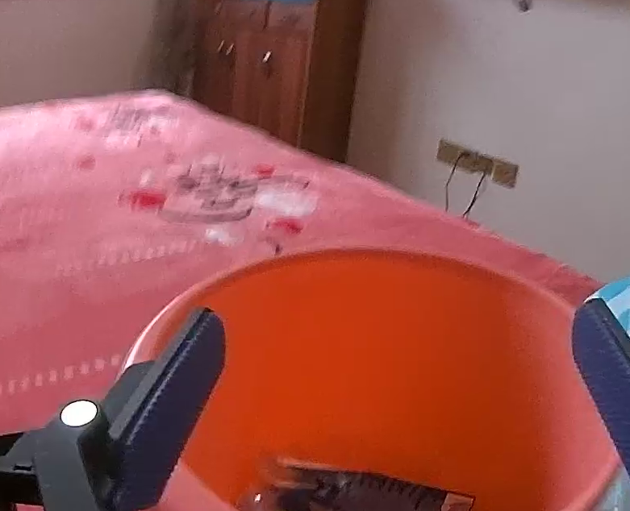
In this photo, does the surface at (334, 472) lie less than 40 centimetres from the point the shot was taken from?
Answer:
yes
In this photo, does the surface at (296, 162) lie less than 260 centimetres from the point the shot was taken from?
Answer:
yes
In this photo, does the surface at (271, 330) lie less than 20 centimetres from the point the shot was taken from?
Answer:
no
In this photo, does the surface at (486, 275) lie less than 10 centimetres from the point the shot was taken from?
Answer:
no
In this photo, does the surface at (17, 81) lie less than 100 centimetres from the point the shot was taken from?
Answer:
no
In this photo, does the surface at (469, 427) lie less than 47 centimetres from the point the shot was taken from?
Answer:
yes
